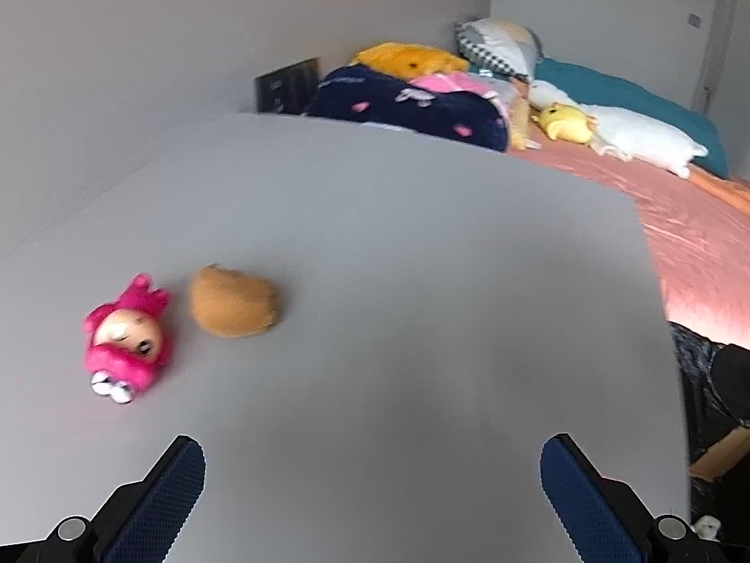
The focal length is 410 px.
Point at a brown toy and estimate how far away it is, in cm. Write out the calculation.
Location: (230, 302)
Opposite edges: (225, 337), (242, 272)
Apparent size = sqrt((242 - 225)^2 + (337 - 272)^2) = 67 px
True size ≈ 3.3 cm
Depth = focal length * true size / apparent size = 410 * 3.3 / 67 = 20.2 cm
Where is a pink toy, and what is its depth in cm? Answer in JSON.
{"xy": [125, 356], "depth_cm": 15.5}
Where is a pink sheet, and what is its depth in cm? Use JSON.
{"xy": [719, 281], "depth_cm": 75.9}
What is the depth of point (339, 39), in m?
0.614
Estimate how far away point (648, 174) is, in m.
1.144
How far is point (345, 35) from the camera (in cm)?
62.7
